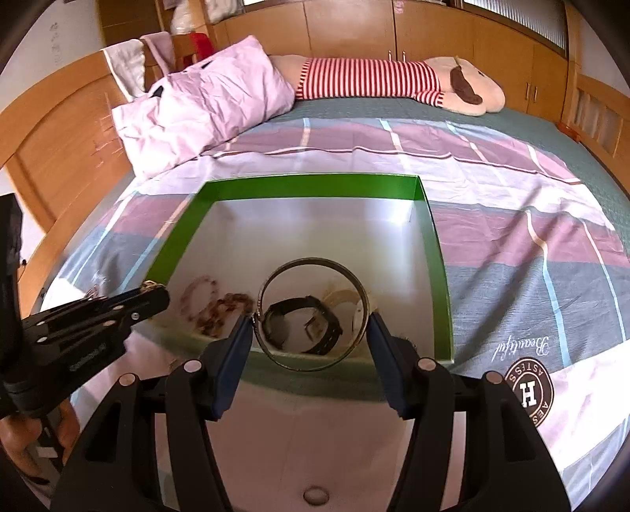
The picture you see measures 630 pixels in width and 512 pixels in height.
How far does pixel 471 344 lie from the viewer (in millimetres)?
188

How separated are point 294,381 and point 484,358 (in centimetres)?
18.3

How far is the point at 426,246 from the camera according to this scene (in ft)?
0.712

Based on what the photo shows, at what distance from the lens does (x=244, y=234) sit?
32.8 cm

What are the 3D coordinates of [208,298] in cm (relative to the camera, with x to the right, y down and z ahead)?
(-12.1, 4.9, 26.5)

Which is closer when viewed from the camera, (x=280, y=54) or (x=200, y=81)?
(x=200, y=81)

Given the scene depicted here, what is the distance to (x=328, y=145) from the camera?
480 mm

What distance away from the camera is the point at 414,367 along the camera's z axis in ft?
0.239

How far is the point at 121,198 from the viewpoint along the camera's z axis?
1.609ft

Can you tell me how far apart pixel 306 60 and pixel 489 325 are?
999mm

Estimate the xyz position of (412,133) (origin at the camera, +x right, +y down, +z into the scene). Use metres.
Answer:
(0.237, -0.286, 0.476)

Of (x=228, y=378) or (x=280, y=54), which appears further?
(x=280, y=54)

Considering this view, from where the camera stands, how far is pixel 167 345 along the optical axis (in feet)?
0.760

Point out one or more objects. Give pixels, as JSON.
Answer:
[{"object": "silver bangle", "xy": [313, 315]}]

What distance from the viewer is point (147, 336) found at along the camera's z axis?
0.241m

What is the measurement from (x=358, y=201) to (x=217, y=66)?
25.88 inches

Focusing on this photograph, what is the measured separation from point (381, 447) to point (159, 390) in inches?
6.96

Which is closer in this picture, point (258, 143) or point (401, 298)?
point (401, 298)
